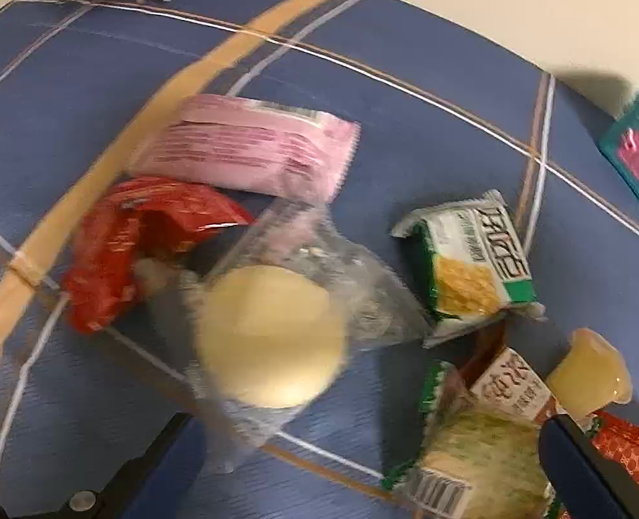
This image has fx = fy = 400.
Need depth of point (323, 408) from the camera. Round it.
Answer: 0.16 meters
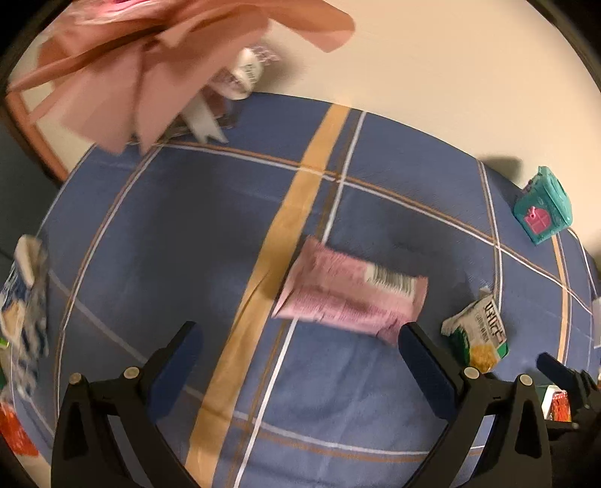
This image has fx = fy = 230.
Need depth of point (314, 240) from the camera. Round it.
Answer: 0.17 meters
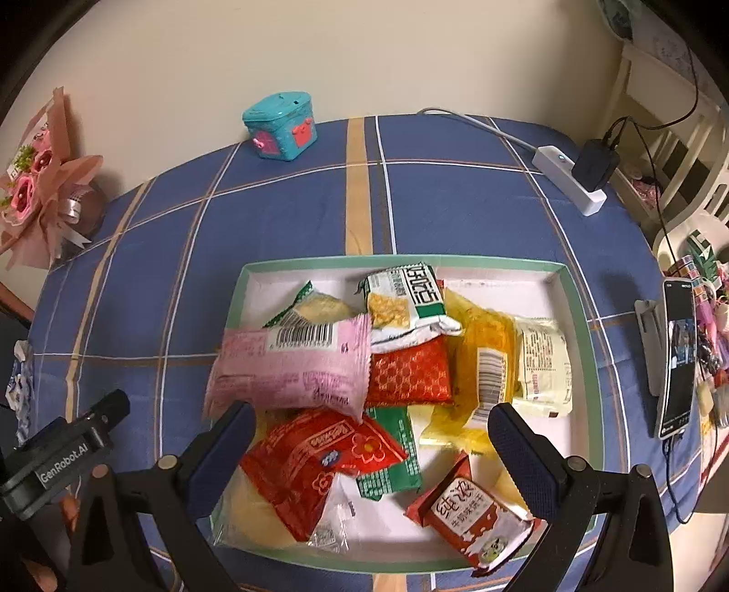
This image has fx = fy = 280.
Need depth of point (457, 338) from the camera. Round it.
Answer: 0.18 meters
